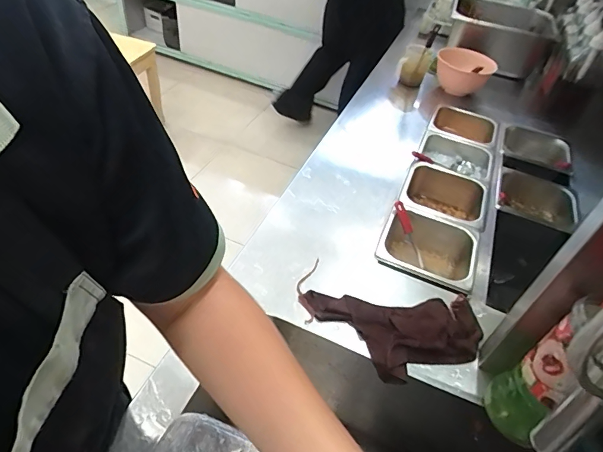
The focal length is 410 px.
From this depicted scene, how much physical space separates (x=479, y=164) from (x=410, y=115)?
0.244 meters

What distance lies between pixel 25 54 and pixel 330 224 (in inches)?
25.49

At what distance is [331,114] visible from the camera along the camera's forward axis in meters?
2.503

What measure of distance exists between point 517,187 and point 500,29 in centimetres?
59.1

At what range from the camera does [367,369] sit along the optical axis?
1.973 ft

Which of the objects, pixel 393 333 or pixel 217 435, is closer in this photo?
pixel 217 435

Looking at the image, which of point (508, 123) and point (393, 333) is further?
point (508, 123)

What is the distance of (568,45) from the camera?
3.661 feet

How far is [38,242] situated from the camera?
7.75 inches

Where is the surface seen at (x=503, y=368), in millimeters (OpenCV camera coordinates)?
(277, 194, 566)

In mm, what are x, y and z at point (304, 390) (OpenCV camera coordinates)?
(2, 127, 319)

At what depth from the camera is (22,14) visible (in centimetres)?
17.1

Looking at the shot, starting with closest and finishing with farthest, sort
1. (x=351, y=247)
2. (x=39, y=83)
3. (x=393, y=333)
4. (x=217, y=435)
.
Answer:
(x=39, y=83)
(x=217, y=435)
(x=393, y=333)
(x=351, y=247)

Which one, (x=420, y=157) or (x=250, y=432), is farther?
(x=420, y=157)

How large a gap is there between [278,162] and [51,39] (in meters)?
2.015

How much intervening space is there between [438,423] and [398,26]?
64.54 inches

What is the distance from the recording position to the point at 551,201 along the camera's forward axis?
926 millimetres

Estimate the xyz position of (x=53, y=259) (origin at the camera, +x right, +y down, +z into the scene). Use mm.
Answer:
(-124, 17, 207)

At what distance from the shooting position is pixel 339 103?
2409 mm

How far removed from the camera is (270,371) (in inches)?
12.88

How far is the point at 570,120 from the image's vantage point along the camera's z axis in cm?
109.9

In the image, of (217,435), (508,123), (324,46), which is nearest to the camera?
(217,435)
